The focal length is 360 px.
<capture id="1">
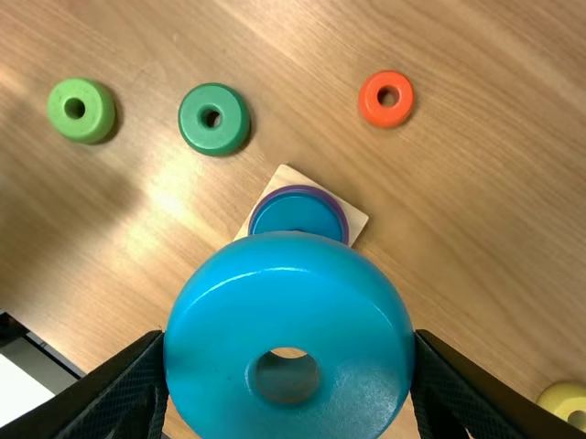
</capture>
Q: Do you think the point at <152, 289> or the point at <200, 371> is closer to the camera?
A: The point at <200, 371>.
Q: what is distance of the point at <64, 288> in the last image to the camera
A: About 12.8 inches.
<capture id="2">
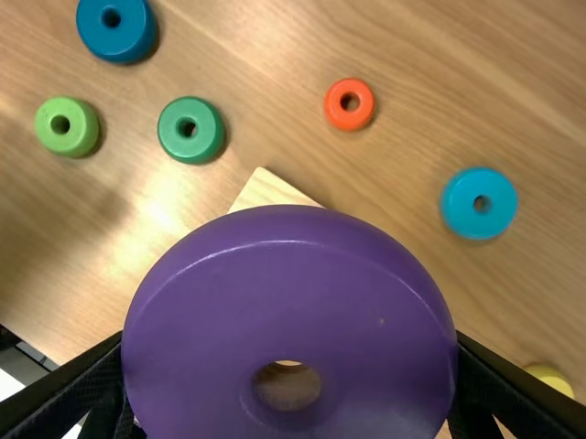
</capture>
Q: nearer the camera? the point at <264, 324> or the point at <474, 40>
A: The point at <264, 324>.
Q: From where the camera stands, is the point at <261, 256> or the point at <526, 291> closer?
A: The point at <261, 256>.
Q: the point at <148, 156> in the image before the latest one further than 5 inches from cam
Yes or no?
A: Yes.
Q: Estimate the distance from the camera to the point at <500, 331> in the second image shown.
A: About 12.8 inches.
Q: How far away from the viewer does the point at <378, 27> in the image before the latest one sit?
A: About 11.3 inches.
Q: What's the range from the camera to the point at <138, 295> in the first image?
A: About 12.7 inches.
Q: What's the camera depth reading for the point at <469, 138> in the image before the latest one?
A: About 11.5 inches.
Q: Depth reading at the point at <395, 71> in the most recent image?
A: About 12.3 inches.
